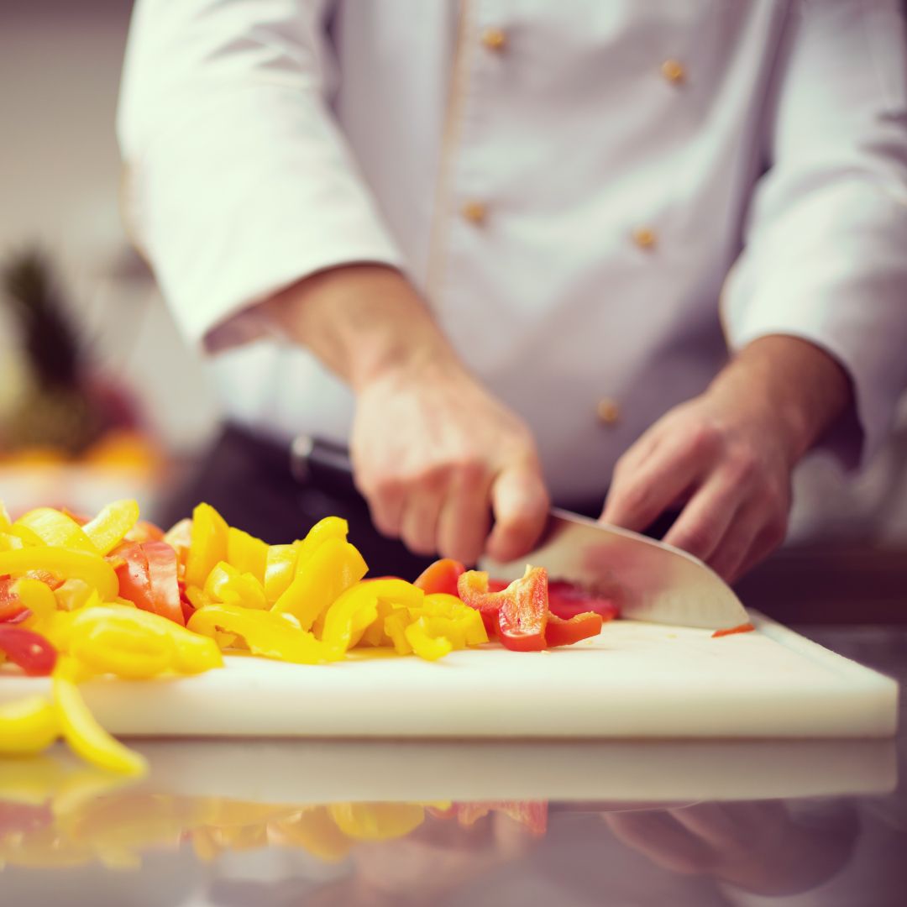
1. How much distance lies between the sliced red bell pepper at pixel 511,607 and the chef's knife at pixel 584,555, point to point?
around 151 millimeters
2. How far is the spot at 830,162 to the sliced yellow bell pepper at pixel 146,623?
around 685 millimeters
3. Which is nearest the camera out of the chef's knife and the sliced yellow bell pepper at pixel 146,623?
the sliced yellow bell pepper
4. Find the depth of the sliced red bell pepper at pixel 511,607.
around 965 millimeters
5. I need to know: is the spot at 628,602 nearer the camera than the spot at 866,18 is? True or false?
true
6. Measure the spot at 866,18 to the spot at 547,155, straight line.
around 278 millimeters
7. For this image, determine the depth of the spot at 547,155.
around 1340 millimeters
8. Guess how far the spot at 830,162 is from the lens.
around 1312 millimeters
